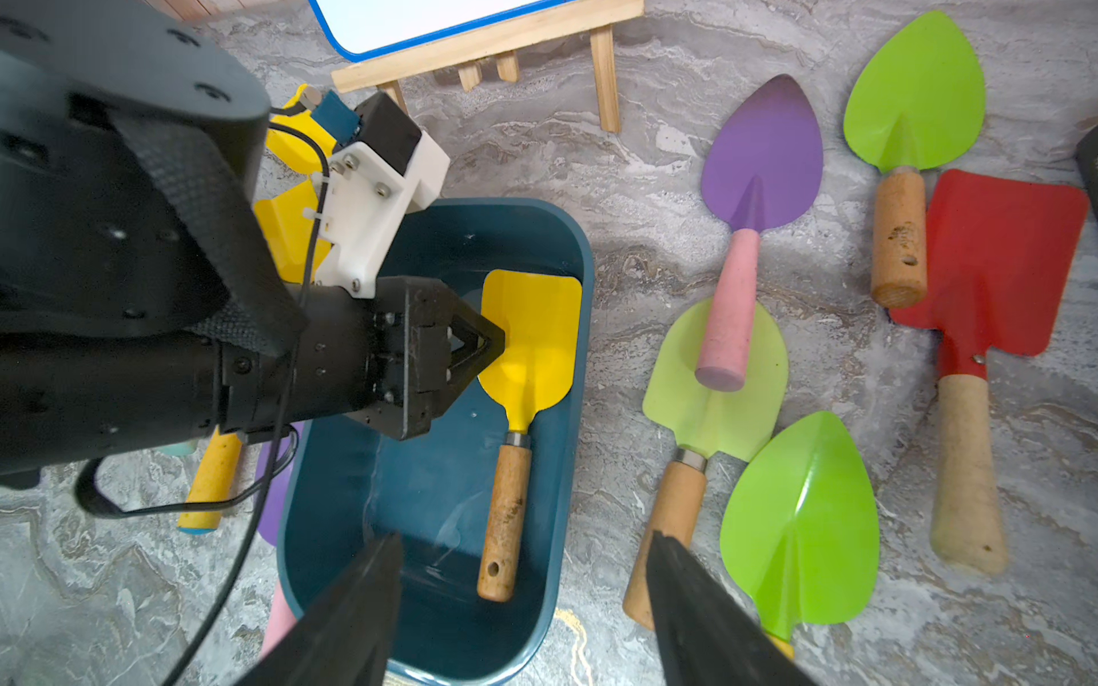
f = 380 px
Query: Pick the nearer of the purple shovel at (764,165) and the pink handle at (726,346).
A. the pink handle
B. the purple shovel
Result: A
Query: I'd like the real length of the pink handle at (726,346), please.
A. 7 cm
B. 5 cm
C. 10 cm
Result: C
